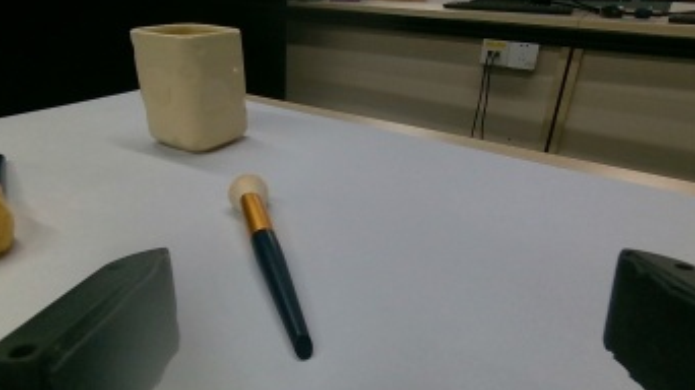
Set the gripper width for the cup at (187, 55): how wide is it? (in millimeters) 96
